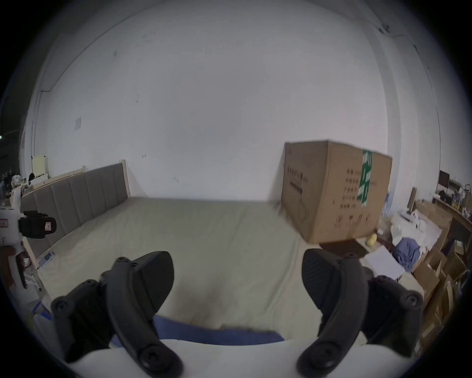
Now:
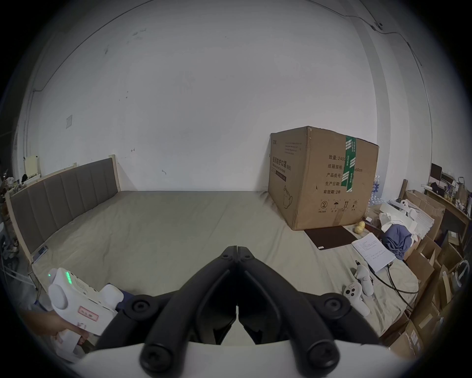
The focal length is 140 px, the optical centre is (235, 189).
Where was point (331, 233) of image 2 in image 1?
[345, 247]
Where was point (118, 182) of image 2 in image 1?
[128, 188]
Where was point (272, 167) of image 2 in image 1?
[286, 178]
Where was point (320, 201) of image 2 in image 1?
[336, 215]
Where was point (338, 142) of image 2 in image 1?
[356, 157]
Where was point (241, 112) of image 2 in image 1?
[256, 121]
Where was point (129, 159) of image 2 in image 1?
[140, 165]
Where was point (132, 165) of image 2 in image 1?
[143, 171]
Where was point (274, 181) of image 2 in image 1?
[289, 192]
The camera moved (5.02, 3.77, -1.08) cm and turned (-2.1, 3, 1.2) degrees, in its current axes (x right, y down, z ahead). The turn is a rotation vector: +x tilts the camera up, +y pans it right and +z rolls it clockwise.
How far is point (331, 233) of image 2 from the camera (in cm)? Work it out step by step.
Same point in image 1: (345, 247)
Lens distortion: too large to triangulate
Depth ≈ 58.5 cm
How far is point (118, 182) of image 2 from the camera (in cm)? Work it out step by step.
Same point in image 1: (128, 188)
Lens distortion: too large to triangulate
Depth ≈ 113.2 cm
